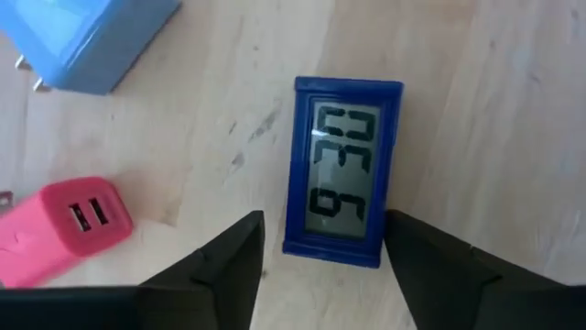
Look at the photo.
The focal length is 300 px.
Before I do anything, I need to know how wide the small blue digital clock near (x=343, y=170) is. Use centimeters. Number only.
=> 3.2
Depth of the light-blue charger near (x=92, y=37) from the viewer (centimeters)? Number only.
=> 10.8
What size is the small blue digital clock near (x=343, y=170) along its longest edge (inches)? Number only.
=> 2.3
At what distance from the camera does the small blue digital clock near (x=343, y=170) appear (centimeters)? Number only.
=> 9.7
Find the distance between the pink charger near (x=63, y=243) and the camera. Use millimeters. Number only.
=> 109
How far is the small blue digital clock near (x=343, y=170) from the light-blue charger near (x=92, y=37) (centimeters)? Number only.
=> 10.3
